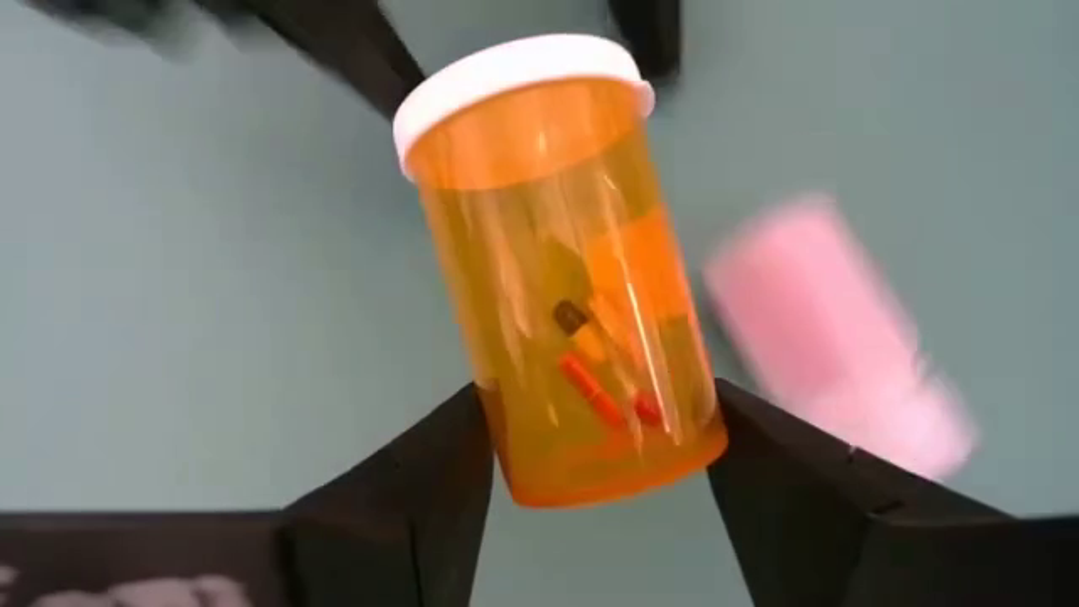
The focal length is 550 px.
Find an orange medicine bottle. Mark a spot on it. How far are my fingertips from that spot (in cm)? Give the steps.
Where the fingertips would meet: pixel (594, 398), depth ~ 10.9 cm
Orange medicine bottle: pixel (565, 272), depth ~ 8.1 cm
Forward = object depth - fingertip depth = 8.1 - 10.9 = -2.8 cm
Right of the fingertips ~ -0.7 cm
Down from the fingertips ~ -2.3 cm
Straight-line distance = sqrt(forward**2 + right**2 + down**2) = sqrt((-2.8)**2 + (-0.7)**2 + (-2.3)**2) = 3.7 cm
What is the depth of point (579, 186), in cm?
8.2
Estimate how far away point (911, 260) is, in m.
0.15
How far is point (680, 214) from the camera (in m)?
0.16
